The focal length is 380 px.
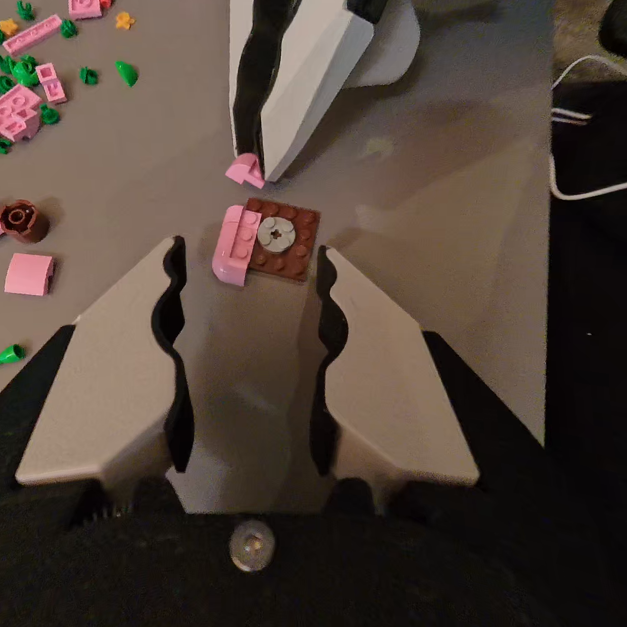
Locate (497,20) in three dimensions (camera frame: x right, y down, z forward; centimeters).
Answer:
(9.8, -16.1, 21.4)

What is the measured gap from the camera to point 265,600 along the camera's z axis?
0.05m

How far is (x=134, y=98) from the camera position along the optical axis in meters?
0.17

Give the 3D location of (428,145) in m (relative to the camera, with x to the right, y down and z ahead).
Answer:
(0.053, -0.082, 0.189)

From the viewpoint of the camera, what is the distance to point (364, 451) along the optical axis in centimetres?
7.1

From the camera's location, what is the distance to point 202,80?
0.587ft

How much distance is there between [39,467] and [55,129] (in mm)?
172

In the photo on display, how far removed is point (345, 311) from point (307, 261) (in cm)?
6.6

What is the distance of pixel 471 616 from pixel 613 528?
0.479 feet

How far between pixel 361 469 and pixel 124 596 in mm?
42

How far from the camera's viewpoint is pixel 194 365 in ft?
0.49

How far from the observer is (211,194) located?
0.545ft

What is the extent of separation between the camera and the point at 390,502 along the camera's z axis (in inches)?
2.82

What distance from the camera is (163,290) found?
100mm

